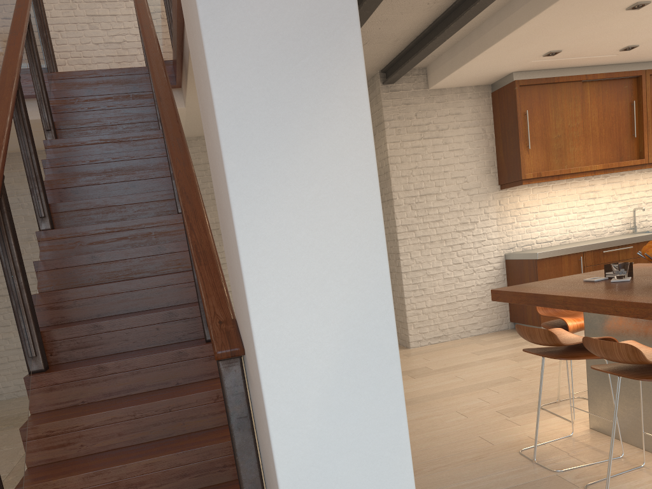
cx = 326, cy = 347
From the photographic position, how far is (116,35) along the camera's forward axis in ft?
21.6

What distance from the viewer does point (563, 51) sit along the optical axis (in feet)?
17.6

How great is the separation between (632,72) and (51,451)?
6.88m

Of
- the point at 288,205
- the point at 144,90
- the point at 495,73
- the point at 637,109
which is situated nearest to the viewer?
the point at 288,205

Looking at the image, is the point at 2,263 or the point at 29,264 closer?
the point at 2,263

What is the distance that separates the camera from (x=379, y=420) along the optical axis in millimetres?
1770

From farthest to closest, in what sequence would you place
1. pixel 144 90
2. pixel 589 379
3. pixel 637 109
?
pixel 637 109 > pixel 144 90 > pixel 589 379

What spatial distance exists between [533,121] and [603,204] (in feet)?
5.32

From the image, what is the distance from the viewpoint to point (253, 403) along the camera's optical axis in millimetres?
2021

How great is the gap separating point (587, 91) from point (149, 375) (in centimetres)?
583

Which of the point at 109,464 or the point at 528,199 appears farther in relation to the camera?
the point at 528,199

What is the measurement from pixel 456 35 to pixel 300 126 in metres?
4.43

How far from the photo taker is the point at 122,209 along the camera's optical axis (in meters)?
3.87

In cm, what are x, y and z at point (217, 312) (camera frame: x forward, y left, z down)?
(205, 40, -13)

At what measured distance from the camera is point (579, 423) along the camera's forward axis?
3554 millimetres

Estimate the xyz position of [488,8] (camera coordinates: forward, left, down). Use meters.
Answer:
(4.59, -1.34, -2.80)

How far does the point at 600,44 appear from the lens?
5.27 meters

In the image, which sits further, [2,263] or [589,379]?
[589,379]

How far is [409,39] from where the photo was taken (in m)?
5.05

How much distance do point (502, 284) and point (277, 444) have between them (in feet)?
18.2

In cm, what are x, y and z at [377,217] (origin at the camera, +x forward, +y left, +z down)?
(167, -16, -39)

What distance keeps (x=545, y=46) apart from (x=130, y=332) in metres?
4.57

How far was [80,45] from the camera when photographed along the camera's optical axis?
649 centimetres
